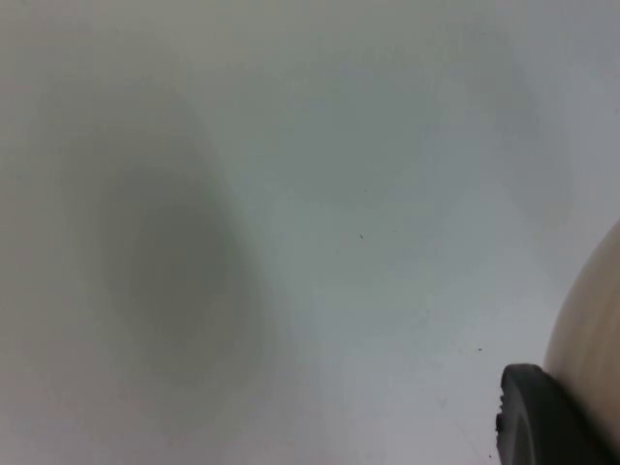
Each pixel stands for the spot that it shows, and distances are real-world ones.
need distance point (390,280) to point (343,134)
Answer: 9.1 cm.
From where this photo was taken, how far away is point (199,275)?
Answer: 28.3 cm.
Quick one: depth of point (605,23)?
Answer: 57.6 cm.
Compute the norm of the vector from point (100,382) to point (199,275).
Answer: 6.4 cm.
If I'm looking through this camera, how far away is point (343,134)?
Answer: 35.4 cm.
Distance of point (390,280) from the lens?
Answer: 35.0 cm.
